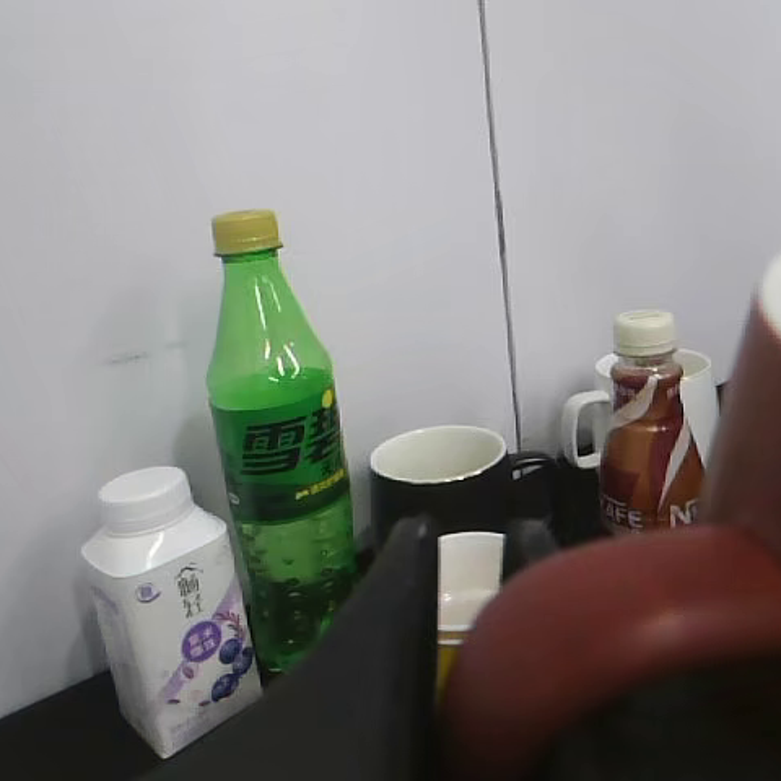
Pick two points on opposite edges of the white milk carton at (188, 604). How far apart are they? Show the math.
True size ≈ 6.8 cm
Opposite edges: (97, 627), (241, 591)
Apparent size = sqrt((241 - 97)^2 + (627 - 591)^2) = 148 px
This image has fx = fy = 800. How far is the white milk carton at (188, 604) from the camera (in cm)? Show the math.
Depth = focal length * true size / apparent size = 800 * 6.8 / 148 = 36.8 cm
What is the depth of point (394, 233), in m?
0.52
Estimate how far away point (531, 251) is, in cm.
59.1
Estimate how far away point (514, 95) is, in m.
0.56
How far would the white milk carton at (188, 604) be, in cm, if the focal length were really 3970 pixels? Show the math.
Depth = focal length * true size / apparent size = 3970 * 6.8 / 148 = 182.4 cm
